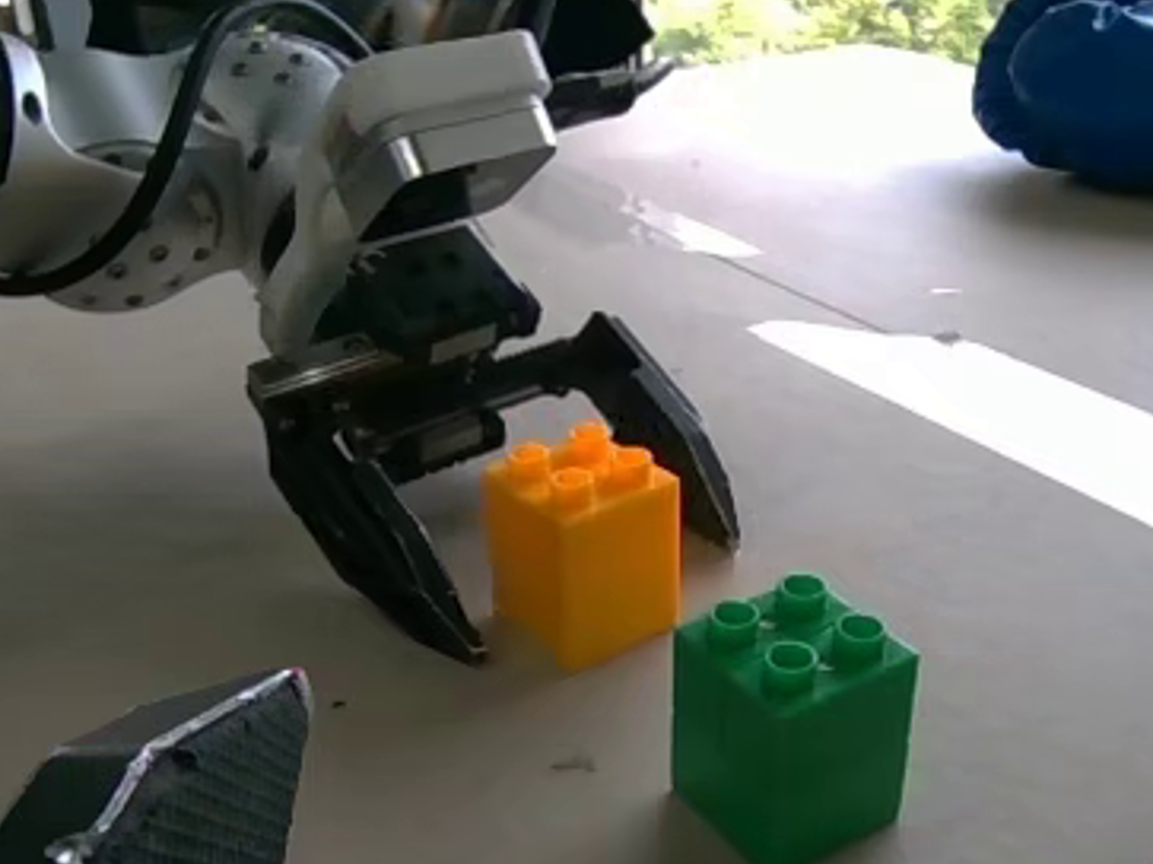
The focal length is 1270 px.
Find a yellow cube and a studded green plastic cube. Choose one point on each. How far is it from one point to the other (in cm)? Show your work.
Yellow cube: at (582, 516), depth ≈ 26.1 cm
Studded green plastic cube: at (795, 690), depth ≈ 20.8 cm
Difference in the image plane ≈ 4.8 cm
Depth difference = 26.1 - 20.8 = 5.3 cm
Distance = √(difference in the image plane² + depth difference²) = √(4.8² + 5.3²) = 7.2 cm
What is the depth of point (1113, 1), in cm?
58.7
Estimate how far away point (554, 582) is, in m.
0.27
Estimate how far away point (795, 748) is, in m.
0.21
